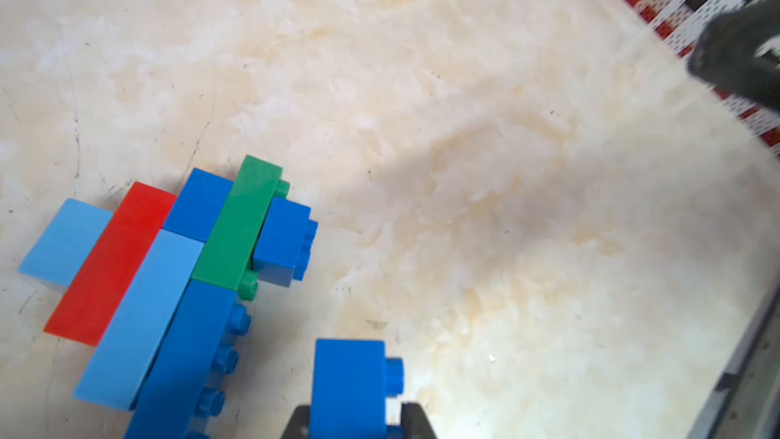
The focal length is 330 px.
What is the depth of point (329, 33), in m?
0.258
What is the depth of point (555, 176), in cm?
26.3
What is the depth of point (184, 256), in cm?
14.0
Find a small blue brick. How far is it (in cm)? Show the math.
Pixel: (54, 259)
Edges: (45, 229), (86, 256)
Apparent size = √((86 − 45)² + (256 − 229)²) = 49 px
Physical size ≈ 1.9 cm
Distance from the camera = focal length × physical size ÷ apparent size = 330 × 1.9 ÷ 49 = 12.8 cm
